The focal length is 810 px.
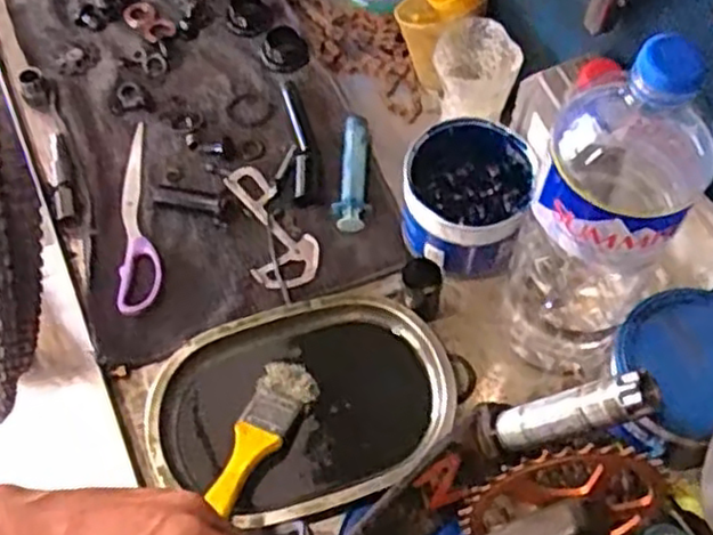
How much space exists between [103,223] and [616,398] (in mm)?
434

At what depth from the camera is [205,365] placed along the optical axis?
62.1 centimetres

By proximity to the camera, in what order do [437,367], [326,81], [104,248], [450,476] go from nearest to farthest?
[450,476] → [437,367] → [104,248] → [326,81]

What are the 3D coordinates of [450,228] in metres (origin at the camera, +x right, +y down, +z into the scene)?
(0.070, -0.029, 0.604)

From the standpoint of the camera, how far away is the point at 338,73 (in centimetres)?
78.5

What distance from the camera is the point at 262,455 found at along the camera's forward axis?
0.58 m

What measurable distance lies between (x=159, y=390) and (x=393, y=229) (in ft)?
0.79

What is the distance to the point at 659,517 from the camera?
52.1cm

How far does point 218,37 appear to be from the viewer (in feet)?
2.61

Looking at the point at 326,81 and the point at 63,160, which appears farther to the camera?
the point at 326,81

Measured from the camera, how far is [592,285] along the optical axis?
24.62 inches

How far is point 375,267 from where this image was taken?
67.5 centimetres

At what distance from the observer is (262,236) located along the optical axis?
0.69 meters

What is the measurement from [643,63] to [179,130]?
46.6 cm

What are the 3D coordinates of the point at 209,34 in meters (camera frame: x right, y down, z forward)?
(-0.147, -0.233, 0.798)

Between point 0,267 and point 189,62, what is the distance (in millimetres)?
462

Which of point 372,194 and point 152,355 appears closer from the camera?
point 152,355

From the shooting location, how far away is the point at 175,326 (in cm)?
64.3

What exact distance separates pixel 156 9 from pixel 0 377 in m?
0.61

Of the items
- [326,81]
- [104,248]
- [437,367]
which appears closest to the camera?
[437,367]

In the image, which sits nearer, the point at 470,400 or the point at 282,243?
the point at 470,400

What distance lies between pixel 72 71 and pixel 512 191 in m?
0.44

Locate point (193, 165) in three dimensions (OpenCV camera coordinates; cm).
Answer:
(-14.7, -9.1, 72.0)
